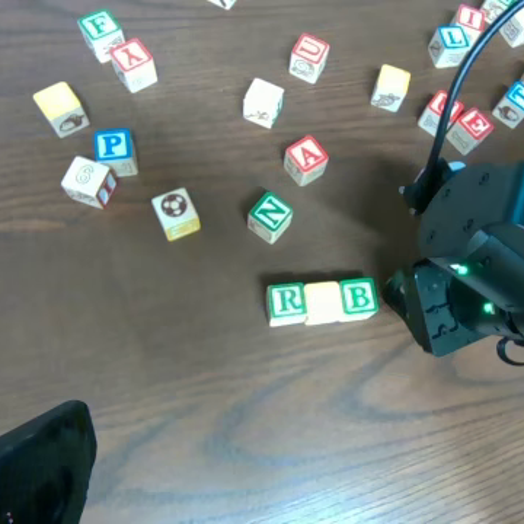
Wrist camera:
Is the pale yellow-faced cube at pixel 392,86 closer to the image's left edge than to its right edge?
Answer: no
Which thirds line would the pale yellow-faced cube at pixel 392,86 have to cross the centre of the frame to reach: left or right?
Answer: left
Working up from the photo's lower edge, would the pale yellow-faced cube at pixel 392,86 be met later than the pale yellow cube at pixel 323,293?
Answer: yes
